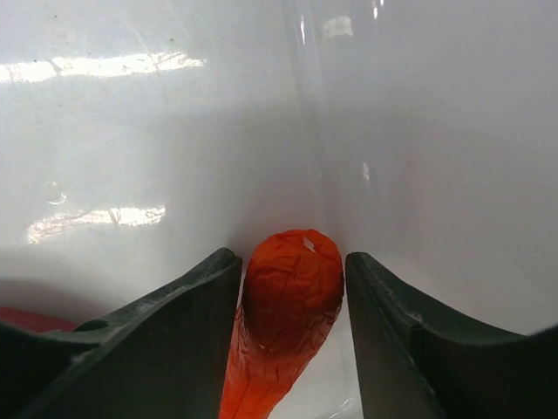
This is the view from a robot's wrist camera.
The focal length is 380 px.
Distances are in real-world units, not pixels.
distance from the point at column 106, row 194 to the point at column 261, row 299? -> About 6.6 centimeters
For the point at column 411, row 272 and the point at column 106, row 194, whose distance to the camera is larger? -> The point at column 411, row 272
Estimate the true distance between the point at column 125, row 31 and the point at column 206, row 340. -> About 9.3 centimeters
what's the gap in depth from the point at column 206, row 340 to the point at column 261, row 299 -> About 3.0 centimeters
